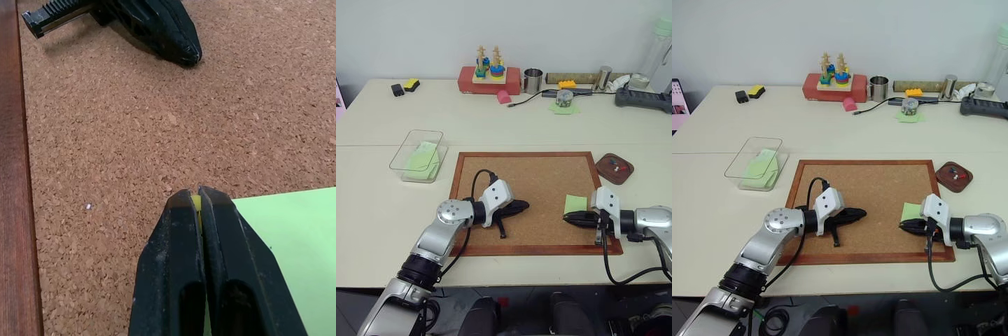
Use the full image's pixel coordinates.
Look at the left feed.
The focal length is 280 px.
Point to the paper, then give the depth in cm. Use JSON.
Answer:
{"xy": [312, 252], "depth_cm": 9.7}

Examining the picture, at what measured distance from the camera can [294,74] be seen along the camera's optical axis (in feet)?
0.499

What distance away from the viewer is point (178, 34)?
14.9 cm

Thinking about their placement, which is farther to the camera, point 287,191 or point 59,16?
point 59,16

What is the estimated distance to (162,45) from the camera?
155 millimetres

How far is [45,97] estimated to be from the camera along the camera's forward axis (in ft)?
0.484

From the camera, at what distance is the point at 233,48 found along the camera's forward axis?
0.168 m

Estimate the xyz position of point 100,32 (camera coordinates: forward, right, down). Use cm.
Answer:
(18.3, -4.5, -9.0)

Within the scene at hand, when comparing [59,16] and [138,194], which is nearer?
[138,194]

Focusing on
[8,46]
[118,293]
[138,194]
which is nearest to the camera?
[118,293]

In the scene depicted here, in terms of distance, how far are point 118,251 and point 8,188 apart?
5.5 cm

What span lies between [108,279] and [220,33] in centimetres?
15.9

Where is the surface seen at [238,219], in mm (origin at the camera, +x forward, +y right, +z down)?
(76, 19, 14)

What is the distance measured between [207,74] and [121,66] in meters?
0.050

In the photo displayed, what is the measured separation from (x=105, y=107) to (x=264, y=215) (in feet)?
0.303

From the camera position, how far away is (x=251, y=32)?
0.177 meters

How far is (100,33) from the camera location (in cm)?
18.2

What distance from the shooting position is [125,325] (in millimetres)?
87
